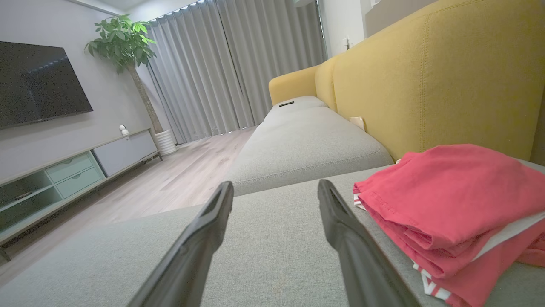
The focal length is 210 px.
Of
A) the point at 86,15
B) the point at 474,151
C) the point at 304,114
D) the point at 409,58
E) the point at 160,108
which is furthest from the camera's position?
the point at 160,108

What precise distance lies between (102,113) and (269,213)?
3251 mm

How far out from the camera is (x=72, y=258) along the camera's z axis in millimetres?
409

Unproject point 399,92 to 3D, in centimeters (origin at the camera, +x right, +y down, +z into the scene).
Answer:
(33.7, -20.7, 55.2)

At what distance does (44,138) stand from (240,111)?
2.603 meters

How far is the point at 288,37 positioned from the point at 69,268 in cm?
378.4

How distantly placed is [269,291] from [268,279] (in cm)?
1.3

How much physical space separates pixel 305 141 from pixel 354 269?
71.0 centimetres

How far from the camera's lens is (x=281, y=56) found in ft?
11.221

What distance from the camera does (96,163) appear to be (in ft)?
6.770

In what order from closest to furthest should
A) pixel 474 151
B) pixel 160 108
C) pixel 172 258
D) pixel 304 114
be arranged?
pixel 172 258
pixel 474 151
pixel 304 114
pixel 160 108

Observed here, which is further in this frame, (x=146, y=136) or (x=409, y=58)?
(x=146, y=136)

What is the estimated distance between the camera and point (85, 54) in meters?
2.535

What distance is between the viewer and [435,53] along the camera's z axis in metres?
0.441

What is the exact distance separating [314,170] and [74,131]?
2.856 m

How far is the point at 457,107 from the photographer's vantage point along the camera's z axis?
465mm

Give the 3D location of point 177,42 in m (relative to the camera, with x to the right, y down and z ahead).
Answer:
(-1.600, -2.150, 3.477)

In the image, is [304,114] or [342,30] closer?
[304,114]

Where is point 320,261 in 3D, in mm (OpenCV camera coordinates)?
(55, 104, 239)

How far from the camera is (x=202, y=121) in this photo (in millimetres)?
3952

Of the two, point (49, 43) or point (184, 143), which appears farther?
point (184, 143)

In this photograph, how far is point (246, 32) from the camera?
3330mm

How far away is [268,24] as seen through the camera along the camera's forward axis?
325.8 centimetres
